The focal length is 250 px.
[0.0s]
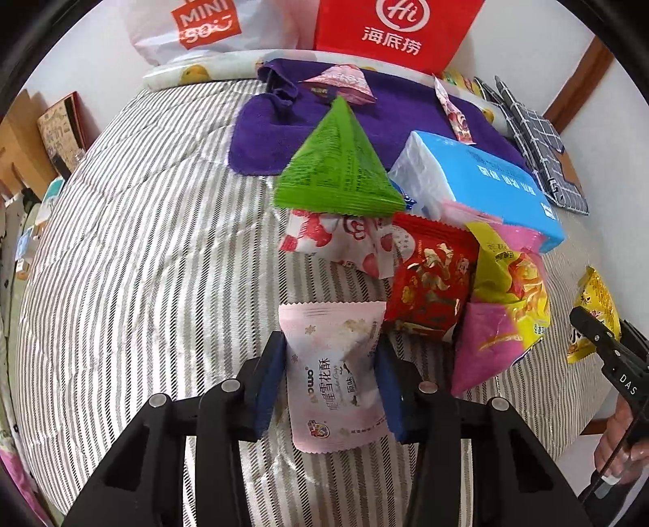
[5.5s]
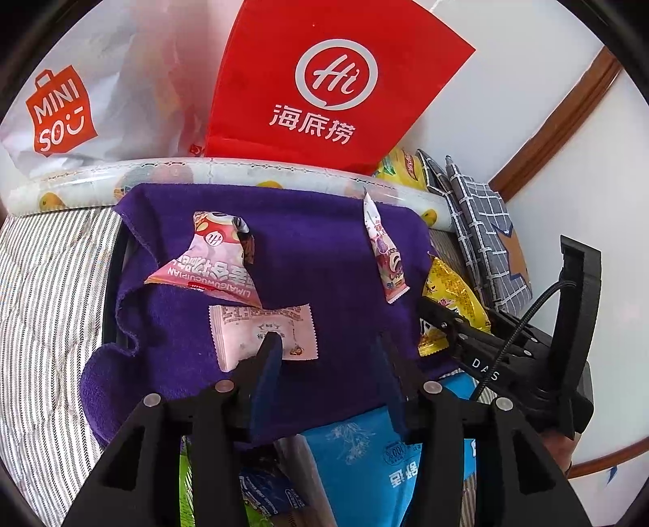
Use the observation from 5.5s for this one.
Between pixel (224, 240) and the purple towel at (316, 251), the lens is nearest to pixel (224, 240).
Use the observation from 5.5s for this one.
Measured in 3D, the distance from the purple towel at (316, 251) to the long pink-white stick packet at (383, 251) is 0.069 metres.
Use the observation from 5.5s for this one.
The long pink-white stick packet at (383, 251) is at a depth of 0.253 metres.
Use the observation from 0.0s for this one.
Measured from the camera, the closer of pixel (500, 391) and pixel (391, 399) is pixel (391, 399).
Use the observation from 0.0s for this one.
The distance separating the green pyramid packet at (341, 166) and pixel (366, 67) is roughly 0.289 metres.
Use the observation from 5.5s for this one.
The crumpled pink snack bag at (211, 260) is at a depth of 0.145 metres.
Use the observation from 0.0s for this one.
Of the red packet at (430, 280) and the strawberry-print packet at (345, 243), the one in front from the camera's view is the red packet.
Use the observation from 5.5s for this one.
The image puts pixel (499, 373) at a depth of 0.117 metres.
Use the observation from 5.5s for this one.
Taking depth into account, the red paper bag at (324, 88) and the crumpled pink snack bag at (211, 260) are 0.201 metres apart.
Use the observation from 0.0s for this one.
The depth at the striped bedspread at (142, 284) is 0.124 metres.
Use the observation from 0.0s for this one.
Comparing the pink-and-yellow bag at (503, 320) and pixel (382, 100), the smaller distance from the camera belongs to the pink-and-yellow bag at (503, 320).
